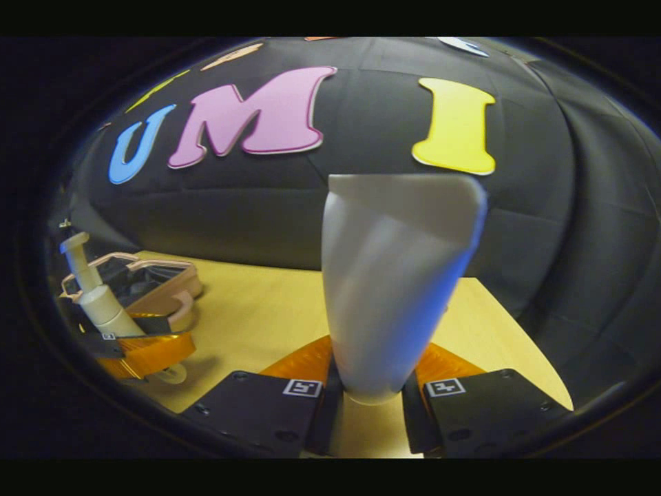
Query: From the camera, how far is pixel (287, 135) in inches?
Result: About 12.5 inches
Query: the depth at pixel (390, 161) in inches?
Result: About 12.5 inches
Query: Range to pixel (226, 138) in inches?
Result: About 12.8 inches
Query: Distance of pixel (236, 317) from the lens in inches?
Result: About 11.0 inches
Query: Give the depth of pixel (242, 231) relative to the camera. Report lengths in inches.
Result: About 17.4 inches
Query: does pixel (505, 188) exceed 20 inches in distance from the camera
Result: No
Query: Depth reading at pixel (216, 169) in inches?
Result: About 14.5 inches
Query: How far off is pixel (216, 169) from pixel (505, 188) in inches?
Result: About 23.9 inches
